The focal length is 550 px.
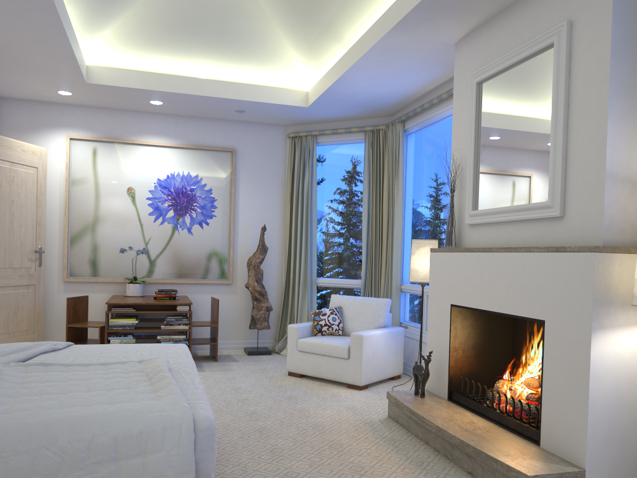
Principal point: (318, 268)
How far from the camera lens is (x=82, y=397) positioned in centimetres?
191

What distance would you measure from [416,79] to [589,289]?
2.65 metres

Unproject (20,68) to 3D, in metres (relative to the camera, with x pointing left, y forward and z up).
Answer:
(2.41, 4.45, 1.61)

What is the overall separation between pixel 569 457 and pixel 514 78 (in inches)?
77.8

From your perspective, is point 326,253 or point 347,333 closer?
point 347,333

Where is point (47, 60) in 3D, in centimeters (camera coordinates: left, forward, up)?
(209, 424, 160)

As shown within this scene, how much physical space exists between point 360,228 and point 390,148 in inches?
35.7

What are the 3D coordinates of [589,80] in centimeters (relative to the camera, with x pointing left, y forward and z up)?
(-124, 253, 86)

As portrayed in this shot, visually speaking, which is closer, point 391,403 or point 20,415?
point 20,415

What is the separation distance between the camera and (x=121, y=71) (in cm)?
485

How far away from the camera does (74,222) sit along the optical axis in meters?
5.53

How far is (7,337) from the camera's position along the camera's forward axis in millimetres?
4916

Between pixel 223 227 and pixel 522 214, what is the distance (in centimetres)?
370

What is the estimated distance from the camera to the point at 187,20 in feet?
15.3

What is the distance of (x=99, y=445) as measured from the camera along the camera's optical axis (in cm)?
171

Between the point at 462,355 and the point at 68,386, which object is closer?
the point at 68,386

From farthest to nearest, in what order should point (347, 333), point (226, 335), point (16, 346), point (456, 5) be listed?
point (226, 335)
point (347, 333)
point (456, 5)
point (16, 346)

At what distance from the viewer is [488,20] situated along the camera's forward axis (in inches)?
130

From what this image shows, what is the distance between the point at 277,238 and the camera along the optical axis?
6.14 metres

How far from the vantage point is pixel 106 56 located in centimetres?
486

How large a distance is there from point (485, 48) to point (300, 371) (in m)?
2.87

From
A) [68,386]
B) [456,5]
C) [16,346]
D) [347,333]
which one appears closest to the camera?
[68,386]

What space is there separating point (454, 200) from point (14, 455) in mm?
2798
